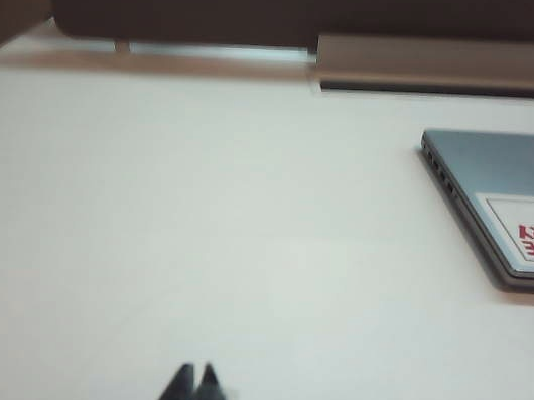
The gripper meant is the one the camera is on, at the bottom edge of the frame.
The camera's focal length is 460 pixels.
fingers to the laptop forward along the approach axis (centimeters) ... 31
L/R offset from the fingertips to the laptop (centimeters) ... 24 to the right
